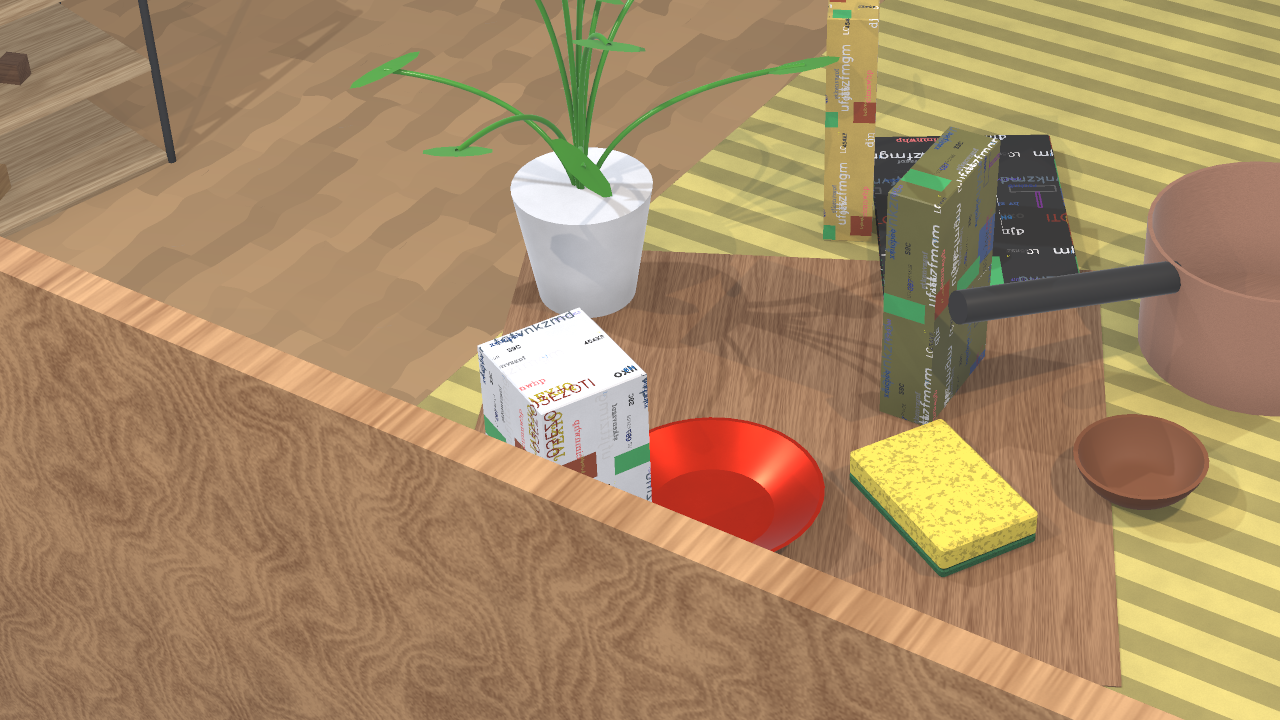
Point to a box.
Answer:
(934, 267)

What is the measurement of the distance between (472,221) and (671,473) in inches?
57.60

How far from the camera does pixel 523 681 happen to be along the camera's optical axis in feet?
3.193

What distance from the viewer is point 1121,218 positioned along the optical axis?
1.728m

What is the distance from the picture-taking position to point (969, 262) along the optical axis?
1.508 m

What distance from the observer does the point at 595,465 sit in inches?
50.56

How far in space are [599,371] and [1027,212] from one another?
1.816ft

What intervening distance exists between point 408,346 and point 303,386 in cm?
176.0

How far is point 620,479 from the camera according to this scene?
1.301m

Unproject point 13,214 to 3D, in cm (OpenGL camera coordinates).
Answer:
(-80.6, 18.7, -295.5)

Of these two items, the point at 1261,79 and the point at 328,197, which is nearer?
the point at 1261,79

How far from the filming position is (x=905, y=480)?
1.457m

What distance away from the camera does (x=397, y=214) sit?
115.75 inches

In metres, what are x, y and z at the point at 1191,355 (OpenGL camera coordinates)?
(0.369, 0.003, -1.536)

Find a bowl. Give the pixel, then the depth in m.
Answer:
(1140,460), 1.496 m

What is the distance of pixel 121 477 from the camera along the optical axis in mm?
1071

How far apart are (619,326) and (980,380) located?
0.850 ft

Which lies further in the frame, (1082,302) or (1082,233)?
(1082,233)

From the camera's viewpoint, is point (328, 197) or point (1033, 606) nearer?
point (1033, 606)
